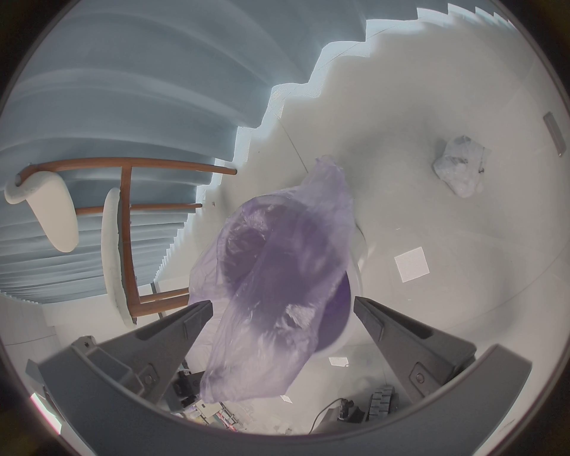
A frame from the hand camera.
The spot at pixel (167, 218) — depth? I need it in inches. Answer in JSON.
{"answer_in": 29.0}
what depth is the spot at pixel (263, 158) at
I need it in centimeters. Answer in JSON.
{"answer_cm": 50.9}
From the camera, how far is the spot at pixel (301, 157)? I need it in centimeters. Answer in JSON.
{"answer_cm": 42.0}
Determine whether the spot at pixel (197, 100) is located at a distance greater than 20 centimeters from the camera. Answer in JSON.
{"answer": true}
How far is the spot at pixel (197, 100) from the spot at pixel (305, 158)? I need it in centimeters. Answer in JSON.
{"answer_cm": 33.7}
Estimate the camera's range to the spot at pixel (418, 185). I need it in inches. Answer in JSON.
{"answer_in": 10.1}
